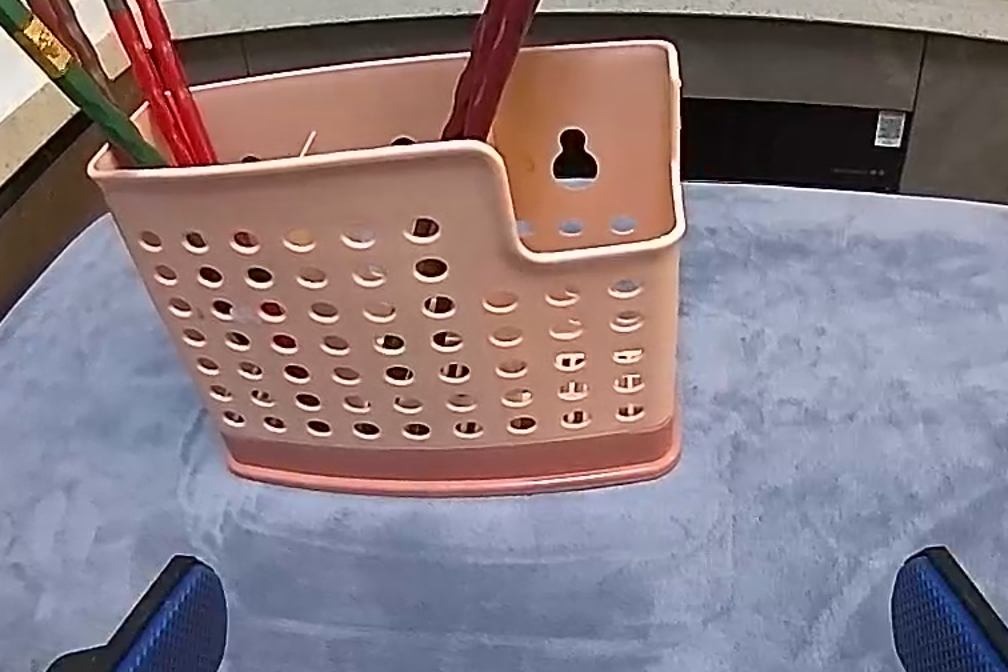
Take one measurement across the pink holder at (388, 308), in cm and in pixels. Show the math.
Real size ≈ 15.9 cm
Edge pixels: (379, 61), (414, 495)
Apparent size = √((414 - 379)² + (495 - 61)²) = 435 px
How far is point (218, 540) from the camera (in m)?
0.295
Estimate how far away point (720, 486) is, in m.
0.301
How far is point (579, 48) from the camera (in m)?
0.255
